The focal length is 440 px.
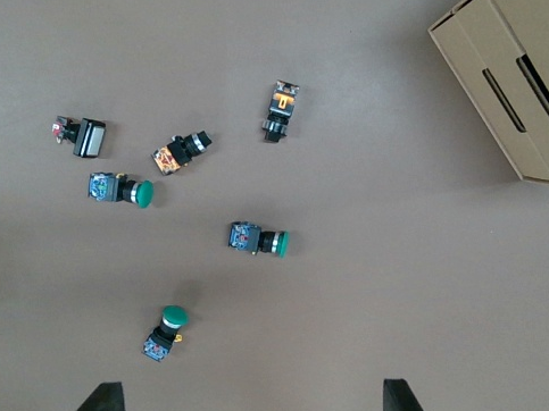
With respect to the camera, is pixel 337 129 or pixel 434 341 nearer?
pixel 337 129

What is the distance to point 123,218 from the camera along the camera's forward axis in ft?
2.050

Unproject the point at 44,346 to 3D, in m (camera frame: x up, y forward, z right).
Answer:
(-0.214, 0.658, -0.348)

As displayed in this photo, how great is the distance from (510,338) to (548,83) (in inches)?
15.63

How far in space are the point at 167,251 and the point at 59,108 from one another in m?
0.242

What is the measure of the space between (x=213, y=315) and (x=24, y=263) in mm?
284

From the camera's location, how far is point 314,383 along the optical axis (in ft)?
2.145

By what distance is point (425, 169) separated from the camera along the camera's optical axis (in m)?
0.601

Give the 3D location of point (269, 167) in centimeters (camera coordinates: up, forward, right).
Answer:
(5.2, 60.8, -0.6)

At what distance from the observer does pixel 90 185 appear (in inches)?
23.36

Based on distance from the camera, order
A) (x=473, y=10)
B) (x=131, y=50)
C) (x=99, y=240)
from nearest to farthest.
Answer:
(x=473, y=10)
(x=131, y=50)
(x=99, y=240)

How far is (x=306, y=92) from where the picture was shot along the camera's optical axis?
0.591 m

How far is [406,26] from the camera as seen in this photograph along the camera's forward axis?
575 millimetres

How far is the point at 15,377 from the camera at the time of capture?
667 millimetres

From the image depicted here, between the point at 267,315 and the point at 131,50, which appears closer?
the point at 131,50

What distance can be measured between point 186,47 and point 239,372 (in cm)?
47.0

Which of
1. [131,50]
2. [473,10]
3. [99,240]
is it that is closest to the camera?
[473,10]

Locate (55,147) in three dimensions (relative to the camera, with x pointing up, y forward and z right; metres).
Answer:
(0.080, 0.613, -0.302)

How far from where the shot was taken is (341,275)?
62.7 cm

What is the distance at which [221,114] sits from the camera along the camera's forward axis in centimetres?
59.9

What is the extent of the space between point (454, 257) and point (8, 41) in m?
0.674

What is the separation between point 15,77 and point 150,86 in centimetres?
18.3

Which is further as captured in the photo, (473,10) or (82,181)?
(82,181)
